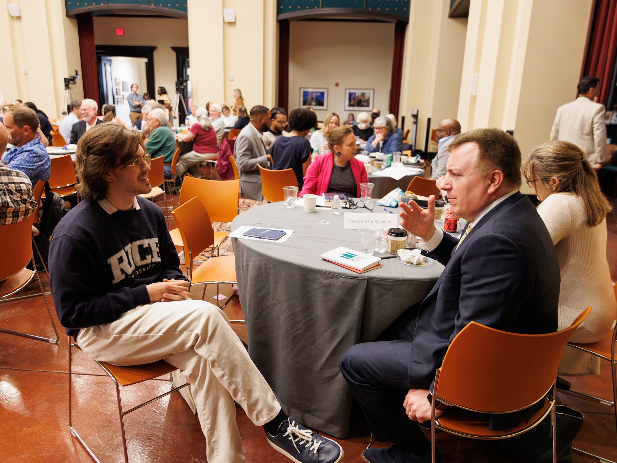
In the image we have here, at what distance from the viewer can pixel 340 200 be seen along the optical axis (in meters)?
2.96

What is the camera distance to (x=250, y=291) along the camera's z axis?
209cm

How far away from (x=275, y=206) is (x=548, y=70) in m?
4.91

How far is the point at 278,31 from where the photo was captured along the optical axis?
13123 millimetres

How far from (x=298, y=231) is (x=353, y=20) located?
13.3 metres

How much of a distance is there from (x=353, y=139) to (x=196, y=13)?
32.8ft

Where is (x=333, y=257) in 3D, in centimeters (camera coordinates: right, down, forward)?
(11, 12, 195)

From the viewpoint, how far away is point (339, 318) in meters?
1.88

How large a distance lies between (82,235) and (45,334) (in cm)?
174

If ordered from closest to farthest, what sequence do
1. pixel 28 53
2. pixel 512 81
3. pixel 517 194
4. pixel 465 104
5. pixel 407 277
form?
pixel 517 194 → pixel 407 277 → pixel 512 81 → pixel 465 104 → pixel 28 53

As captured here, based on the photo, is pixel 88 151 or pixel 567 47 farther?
pixel 567 47

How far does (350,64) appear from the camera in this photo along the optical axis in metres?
14.6

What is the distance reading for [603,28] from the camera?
589cm

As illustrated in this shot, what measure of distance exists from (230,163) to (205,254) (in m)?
2.62

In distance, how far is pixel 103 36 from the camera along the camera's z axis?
1508cm

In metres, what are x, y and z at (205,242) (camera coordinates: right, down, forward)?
(-0.65, 0.07, 2.75)

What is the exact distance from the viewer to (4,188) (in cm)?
253

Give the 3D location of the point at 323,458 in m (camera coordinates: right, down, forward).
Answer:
(0.06, 0.93, 1.78)

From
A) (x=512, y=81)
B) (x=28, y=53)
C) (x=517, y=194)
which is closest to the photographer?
(x=517, y=194)

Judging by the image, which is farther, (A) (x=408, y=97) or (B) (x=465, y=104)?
(A) (x=408, y=97)

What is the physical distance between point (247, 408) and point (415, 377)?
663mm

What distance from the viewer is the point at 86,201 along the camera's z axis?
1.66 meters

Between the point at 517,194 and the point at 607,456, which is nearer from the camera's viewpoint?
the point at 517,194
